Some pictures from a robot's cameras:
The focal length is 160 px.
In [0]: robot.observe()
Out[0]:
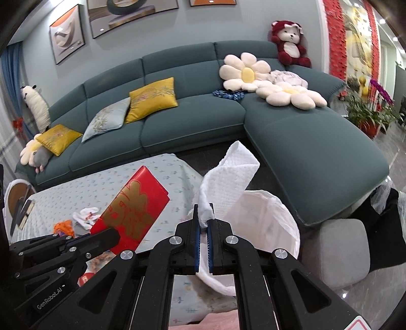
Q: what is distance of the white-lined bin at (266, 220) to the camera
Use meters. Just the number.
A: 0.381
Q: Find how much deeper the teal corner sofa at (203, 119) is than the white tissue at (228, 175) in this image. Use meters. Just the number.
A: 0.802
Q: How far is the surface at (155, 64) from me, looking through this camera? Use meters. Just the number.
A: 1.194
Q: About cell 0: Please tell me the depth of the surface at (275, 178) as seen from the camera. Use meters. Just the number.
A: 0.638
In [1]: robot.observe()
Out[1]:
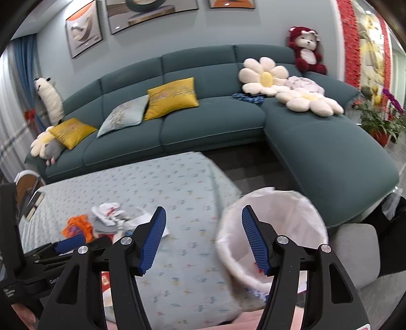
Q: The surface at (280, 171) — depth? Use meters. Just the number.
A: 1.048
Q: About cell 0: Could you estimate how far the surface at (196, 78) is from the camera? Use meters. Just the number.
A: 1.243
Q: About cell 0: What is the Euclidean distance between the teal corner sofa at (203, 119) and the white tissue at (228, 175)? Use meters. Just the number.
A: 0.865
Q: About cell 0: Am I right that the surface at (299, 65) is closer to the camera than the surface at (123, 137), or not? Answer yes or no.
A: No.
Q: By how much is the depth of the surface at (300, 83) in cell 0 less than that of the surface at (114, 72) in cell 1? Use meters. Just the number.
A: 0.173
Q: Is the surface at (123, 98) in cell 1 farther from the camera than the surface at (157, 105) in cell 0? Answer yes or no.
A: Yes.
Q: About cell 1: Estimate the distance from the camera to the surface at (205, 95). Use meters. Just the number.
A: 1.272
